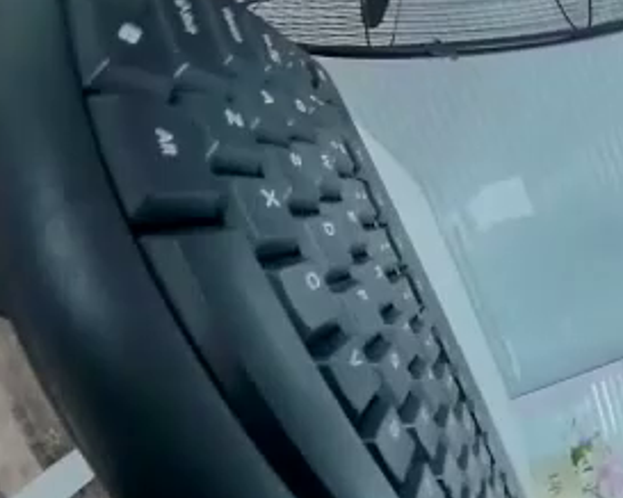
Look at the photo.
Report the depth value at point (544, 323). Answer in inches. Round it. Digits only.

21

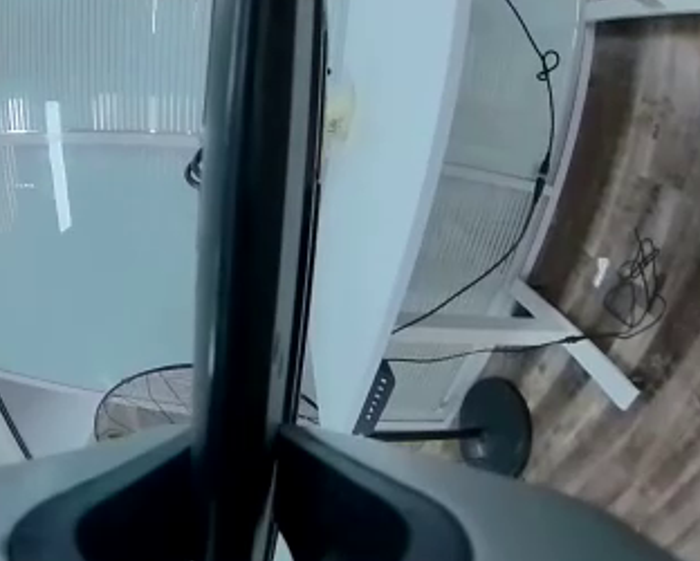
Report the depth value at point (476, 252). Answer in inches. Round it. Digits only.

45

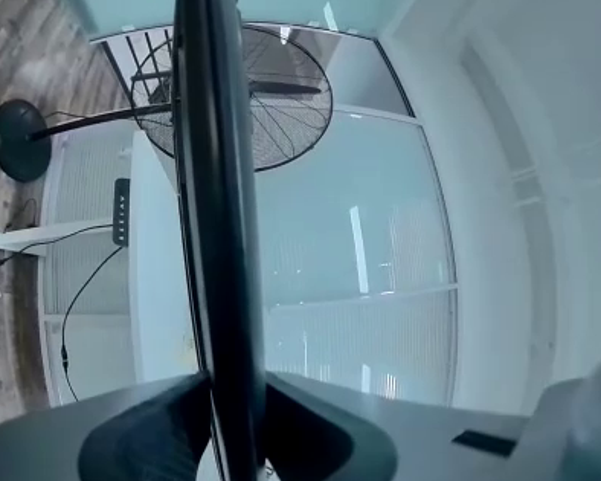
Report the depth value at point (293, 130). Answer in inches. Round it. Digits only.

31

